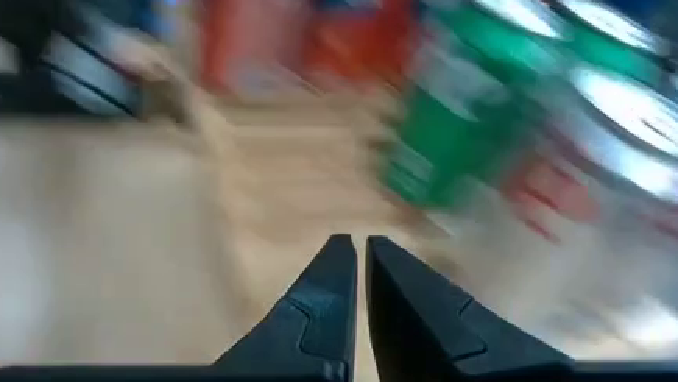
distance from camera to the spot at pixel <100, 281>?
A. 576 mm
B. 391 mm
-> B
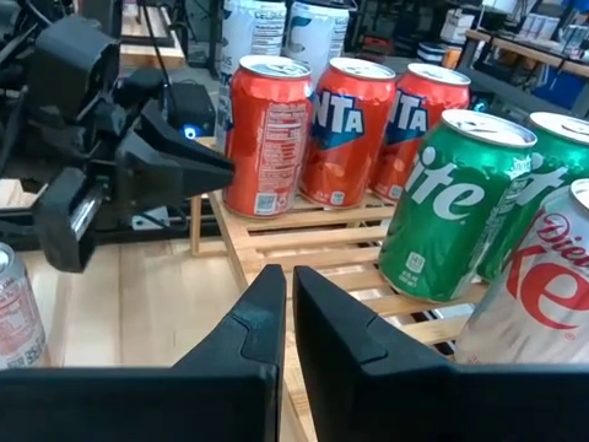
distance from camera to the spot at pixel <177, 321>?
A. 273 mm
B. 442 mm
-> B
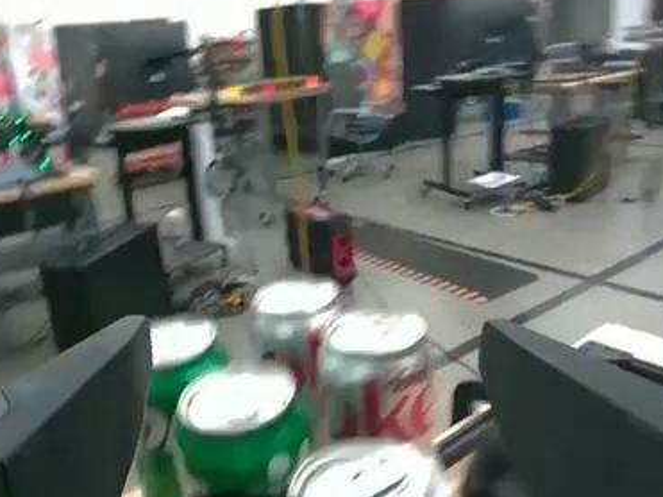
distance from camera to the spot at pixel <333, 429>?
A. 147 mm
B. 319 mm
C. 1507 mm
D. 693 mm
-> B
